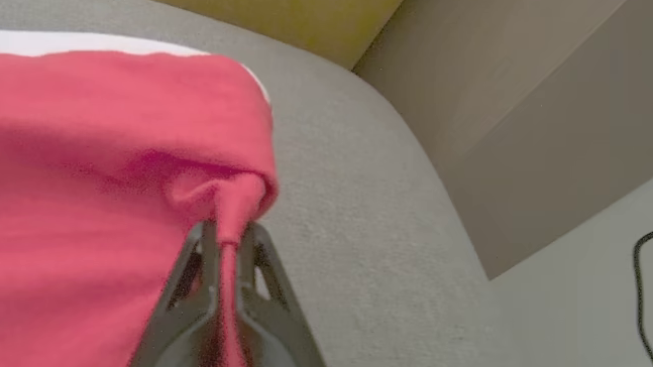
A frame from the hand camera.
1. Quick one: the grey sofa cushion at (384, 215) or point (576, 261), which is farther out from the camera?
point (576, 261)
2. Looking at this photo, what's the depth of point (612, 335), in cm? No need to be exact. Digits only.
58
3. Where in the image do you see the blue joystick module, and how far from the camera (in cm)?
no blue joystick module visible
